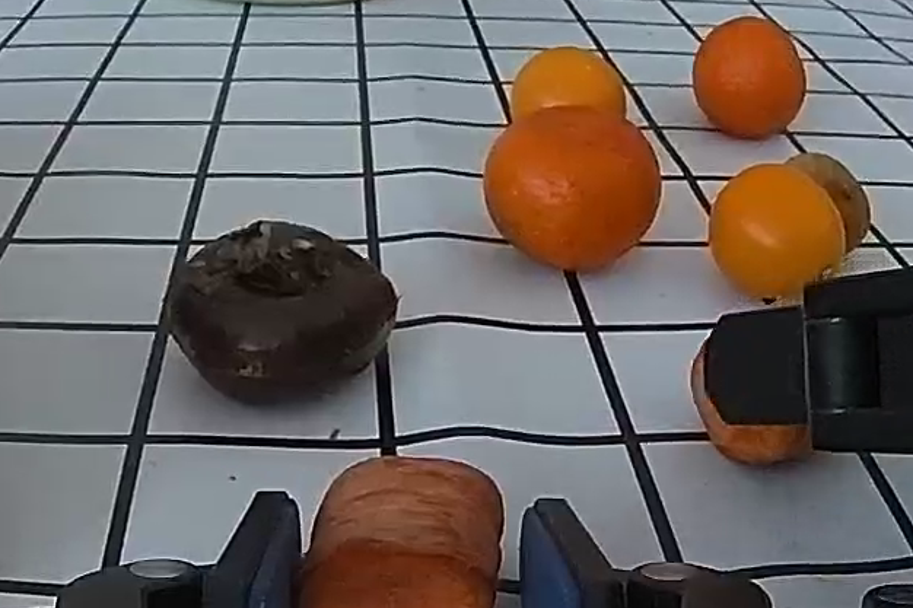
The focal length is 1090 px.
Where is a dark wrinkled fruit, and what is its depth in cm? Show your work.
Location: (279, 311)
Endpoints: (199, 374), (354, 250)
Apparent size = √((354 − 199)² + (374 − 250)²) = 198 px
Physical size ≈ 3.9 cm
Distance = focal length × physical size / apparent size = 1090 × 3.9 / 198 = 21.5 cm
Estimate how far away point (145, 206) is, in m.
0.281
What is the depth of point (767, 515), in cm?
18.3
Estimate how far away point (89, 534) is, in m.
0.173
